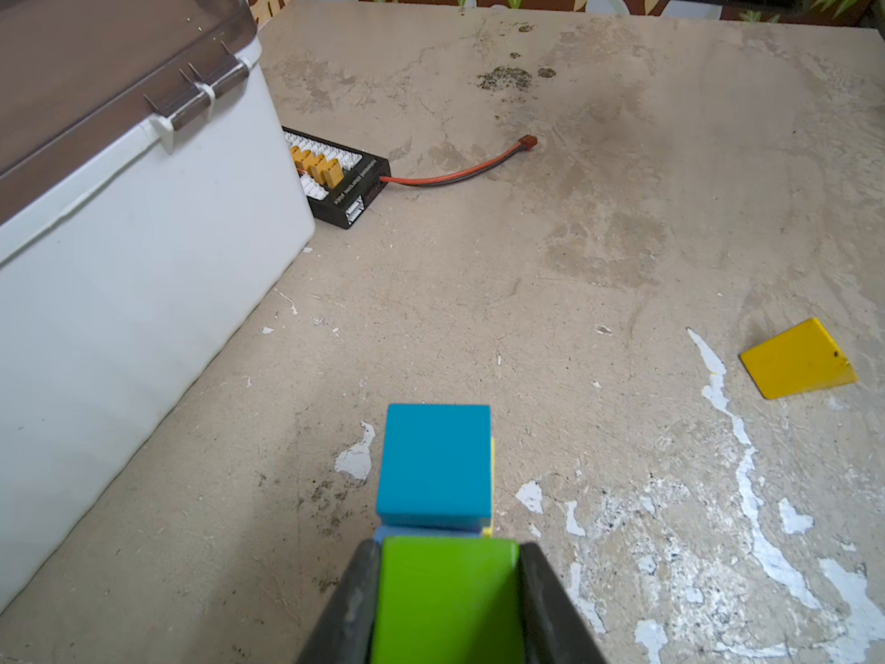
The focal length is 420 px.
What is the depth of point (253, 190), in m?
0.253
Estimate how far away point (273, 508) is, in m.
0.226
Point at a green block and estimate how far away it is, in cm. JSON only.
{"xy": [448, 623], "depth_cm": 8.0}
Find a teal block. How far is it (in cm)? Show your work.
Position in the image: (435, 464)
Edges: (382, 461), (492, 471)
Span in the image = √((492 − 382)² + (471 − 461)²) = 110 px
Real span ≈ 3.0 cm
Depth = focal length × real span ÷ span in the image = 420 × 3.0 ÷ 110 = 11.5 cm
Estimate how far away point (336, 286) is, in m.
0.305
